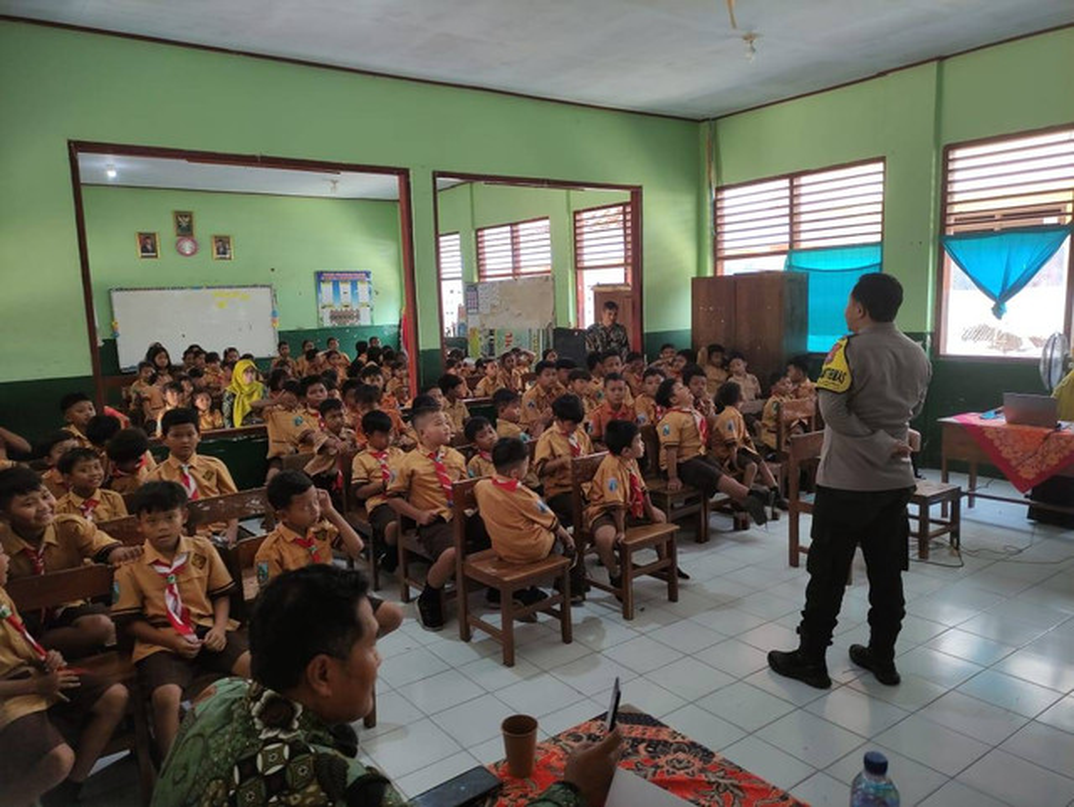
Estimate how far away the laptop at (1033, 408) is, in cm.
484.4
